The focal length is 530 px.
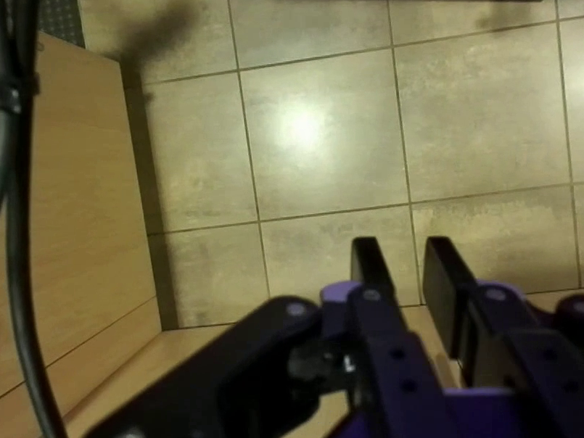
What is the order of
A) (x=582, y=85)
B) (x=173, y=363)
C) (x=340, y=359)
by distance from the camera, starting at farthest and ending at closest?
(x=582, y=85) > (x=173, y=363) > (x=340, y=359)

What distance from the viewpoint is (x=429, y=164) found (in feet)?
3.846

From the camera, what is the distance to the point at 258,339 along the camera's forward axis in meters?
0.109

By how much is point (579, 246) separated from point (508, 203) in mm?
182

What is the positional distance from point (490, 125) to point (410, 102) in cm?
18.2

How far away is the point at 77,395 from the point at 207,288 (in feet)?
1.542

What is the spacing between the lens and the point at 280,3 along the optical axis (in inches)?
46.38

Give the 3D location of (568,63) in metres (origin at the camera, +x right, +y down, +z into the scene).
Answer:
(0.588, -0.331, 1.115)

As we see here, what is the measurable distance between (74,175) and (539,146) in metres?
0.935

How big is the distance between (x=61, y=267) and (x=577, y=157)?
1.038 meters

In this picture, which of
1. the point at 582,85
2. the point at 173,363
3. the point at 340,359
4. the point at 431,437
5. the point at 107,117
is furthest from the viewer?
the point at 582,85

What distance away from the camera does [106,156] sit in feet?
3.327

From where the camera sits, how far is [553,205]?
114.8 cm

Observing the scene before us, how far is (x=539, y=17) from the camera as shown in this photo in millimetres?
1113

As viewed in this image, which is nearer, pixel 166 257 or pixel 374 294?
pixel 374 294

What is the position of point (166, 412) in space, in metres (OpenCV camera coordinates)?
(-0.021, 0.032, 0.089)

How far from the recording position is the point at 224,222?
4.068 feet

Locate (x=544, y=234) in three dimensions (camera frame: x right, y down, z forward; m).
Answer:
(0.557, 0.035, 1.157)

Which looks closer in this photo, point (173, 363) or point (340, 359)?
point (340, 359)

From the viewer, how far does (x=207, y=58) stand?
121.1 centimetres

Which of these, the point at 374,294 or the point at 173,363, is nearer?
the point at 374,294

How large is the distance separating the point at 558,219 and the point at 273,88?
69.4cm

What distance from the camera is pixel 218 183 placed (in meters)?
1.234
